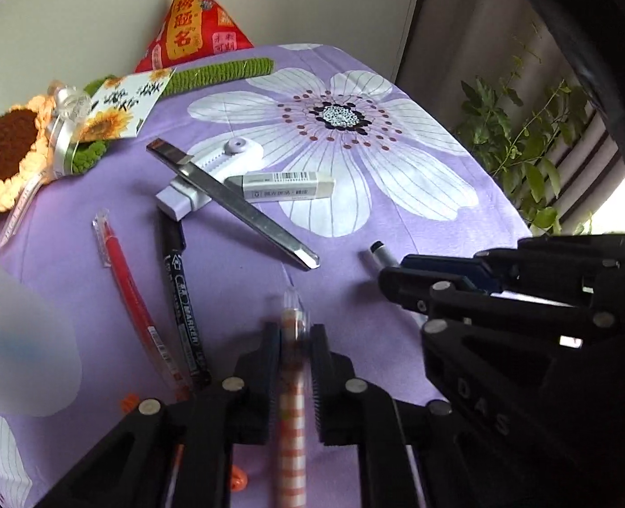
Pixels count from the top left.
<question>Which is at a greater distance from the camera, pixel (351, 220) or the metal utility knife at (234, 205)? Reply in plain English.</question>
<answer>Pixel (351, 220) lies farther out.</answer>
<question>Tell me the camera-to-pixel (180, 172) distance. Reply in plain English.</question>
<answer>Pixel (180, 172) sits about 137 mm away.</answer>
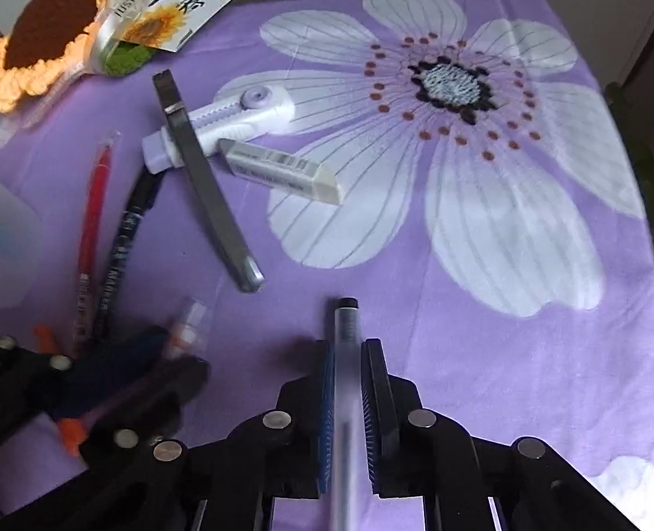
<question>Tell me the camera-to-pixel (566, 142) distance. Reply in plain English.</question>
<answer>Pixel (566, 142) sits about 152 mm away.</answer>
